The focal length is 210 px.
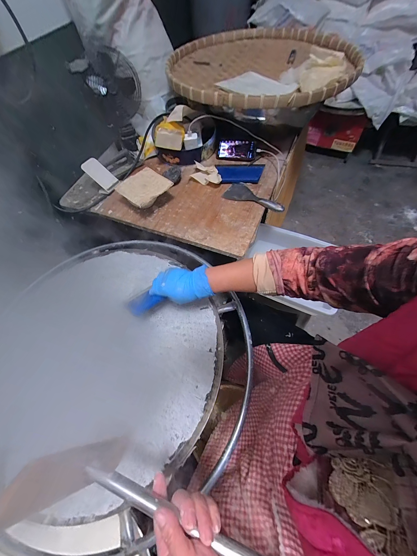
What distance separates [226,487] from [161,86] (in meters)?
1.497

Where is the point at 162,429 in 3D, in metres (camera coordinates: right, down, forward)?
(-0.092, 0.299, 0.424)

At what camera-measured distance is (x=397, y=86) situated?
110.6 centimetres

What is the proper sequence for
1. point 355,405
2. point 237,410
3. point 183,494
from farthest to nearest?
point 237,410 → point 183,494 → point 355,405

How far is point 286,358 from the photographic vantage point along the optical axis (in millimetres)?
504

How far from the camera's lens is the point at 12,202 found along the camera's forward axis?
749mm

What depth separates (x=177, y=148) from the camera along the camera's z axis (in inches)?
32.46

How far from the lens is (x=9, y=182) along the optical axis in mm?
717

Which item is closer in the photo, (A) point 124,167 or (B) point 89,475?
(B) point 89,475

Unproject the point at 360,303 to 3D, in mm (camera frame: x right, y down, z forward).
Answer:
(208, 35, 295)

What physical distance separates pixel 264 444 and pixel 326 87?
96.3 centimetres

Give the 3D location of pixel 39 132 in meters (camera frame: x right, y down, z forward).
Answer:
(-0.604, -0.521, 0.766)

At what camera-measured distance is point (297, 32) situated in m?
1.023

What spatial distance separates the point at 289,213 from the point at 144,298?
1.217 metres

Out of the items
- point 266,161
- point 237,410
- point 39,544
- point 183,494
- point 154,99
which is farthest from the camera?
point 154,99

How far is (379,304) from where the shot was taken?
26.5 cm

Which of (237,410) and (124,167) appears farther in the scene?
(124,167)

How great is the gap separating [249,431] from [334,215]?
1.359m

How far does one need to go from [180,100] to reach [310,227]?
3.199 ft

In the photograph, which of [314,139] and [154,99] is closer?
[154,99]

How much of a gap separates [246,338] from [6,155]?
0.952 meters

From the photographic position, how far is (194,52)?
1.022 metres

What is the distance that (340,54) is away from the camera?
0.679 metres
